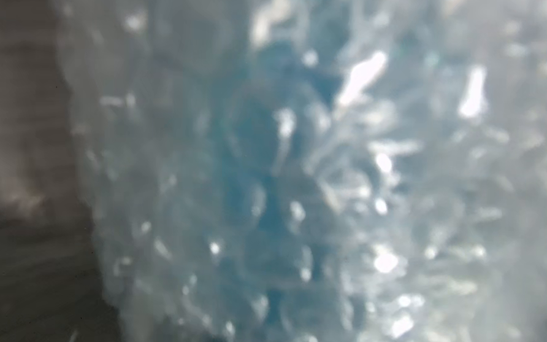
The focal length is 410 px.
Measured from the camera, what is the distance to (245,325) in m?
0.088

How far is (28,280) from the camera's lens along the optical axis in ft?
0.212

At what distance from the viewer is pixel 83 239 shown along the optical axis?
0.237ft

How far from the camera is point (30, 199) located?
60 mm
